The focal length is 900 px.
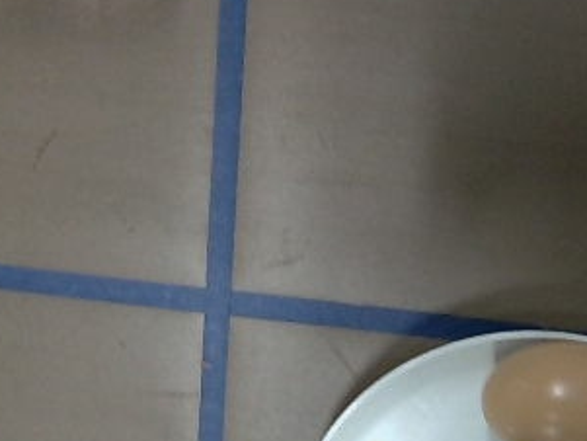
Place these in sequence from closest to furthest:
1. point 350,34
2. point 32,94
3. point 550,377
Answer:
point 550,377, point 350,34, point 32,94

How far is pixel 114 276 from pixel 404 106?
12.9 cm

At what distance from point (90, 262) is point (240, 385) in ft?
0.244

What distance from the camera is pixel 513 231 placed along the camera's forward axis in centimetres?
32.1

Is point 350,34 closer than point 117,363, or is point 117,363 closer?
point 350,34

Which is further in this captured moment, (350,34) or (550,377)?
(350,34)

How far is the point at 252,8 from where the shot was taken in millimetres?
325

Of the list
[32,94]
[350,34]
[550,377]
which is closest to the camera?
[550,377]

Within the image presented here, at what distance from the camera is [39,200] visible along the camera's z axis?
35.4cm

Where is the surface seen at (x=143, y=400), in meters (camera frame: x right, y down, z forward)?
(-0.059, 0.071, 0.361)

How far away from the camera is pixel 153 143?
341mm

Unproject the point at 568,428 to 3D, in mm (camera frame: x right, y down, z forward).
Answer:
(92, 70, 293)

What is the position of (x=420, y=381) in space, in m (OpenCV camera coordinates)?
(0.047, 0.060, 0.330)

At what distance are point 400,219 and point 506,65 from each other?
6.6cm

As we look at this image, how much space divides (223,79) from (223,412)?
129mm

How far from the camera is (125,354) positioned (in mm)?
359

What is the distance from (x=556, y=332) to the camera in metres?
0.304

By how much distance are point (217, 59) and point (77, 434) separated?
16.0 centimetres

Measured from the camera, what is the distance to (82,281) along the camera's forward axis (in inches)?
14.04

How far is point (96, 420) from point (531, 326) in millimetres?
175

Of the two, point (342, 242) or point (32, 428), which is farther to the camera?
point (32, 428)

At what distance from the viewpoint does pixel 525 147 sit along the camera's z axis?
1.034ft

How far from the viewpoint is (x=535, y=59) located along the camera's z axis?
0.309 m
